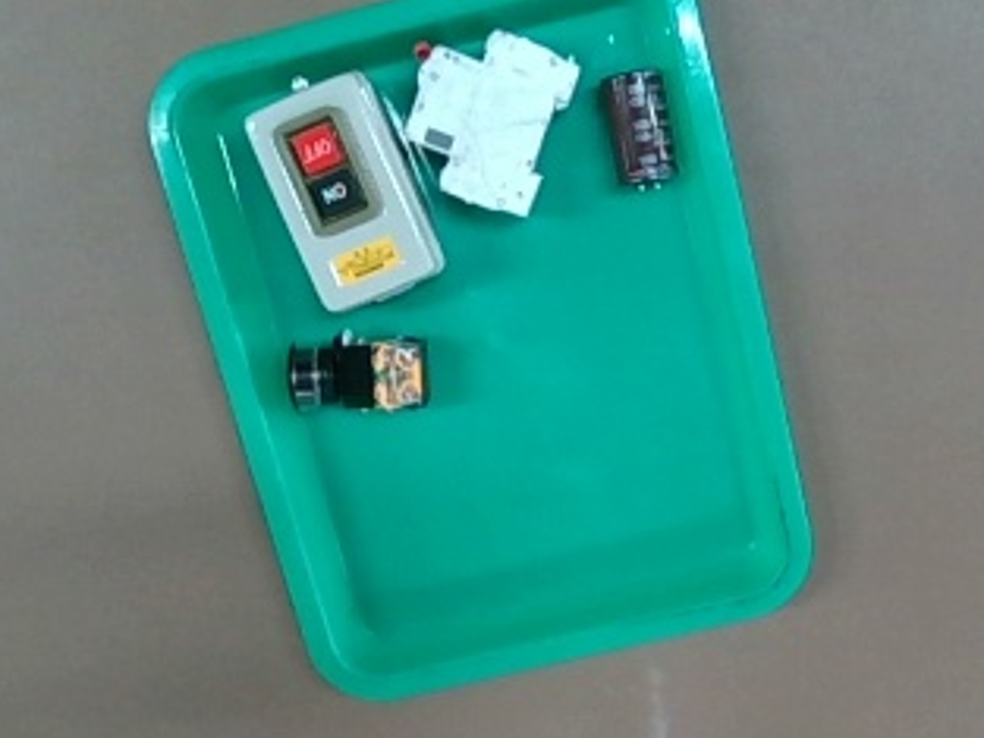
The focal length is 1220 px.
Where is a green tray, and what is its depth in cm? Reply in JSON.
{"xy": [589, 494], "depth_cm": 63.3}
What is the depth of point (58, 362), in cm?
62.2
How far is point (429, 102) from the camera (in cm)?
56.5
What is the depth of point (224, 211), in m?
0.590
